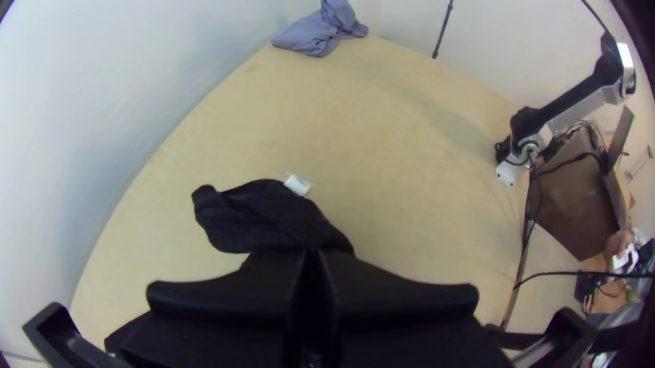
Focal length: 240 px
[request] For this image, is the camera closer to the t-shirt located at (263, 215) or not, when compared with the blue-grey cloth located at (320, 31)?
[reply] yep
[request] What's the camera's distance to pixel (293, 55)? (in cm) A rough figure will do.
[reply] 54cm
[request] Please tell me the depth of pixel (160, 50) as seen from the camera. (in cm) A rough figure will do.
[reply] 41cm
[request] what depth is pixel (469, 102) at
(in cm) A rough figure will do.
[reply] 45cm
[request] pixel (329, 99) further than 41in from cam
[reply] nope
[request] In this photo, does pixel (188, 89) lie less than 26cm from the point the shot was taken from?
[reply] nope
